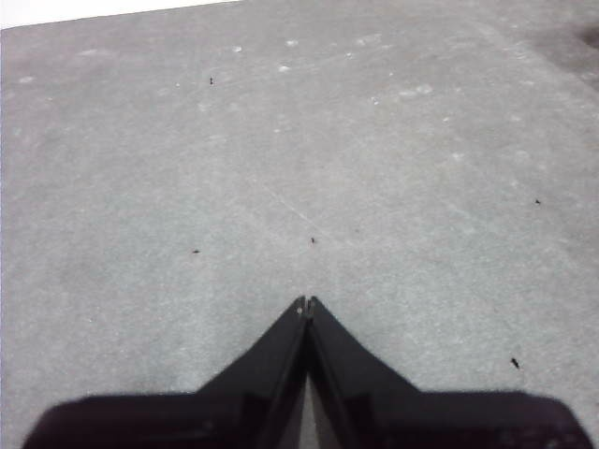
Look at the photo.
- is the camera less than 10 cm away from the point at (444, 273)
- no
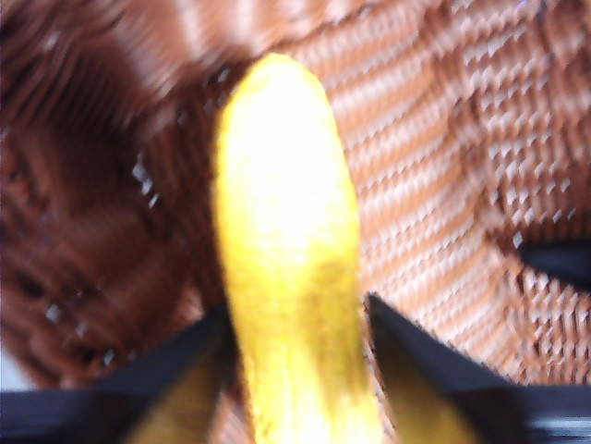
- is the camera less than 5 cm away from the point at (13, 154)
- no
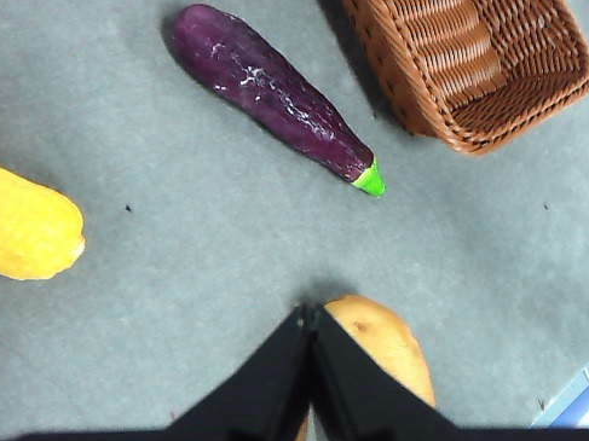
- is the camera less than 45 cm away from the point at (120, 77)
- yes
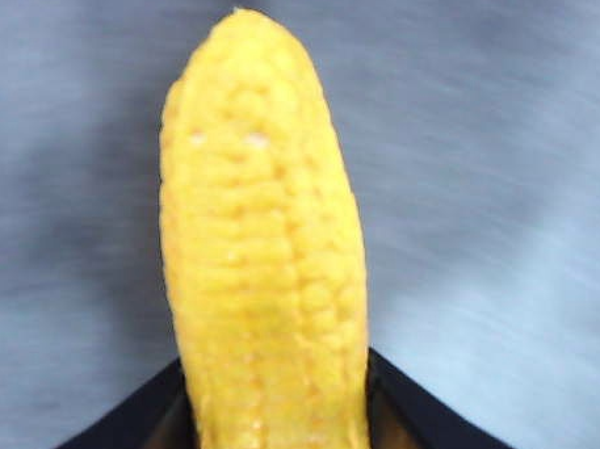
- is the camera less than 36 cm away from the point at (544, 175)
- yes
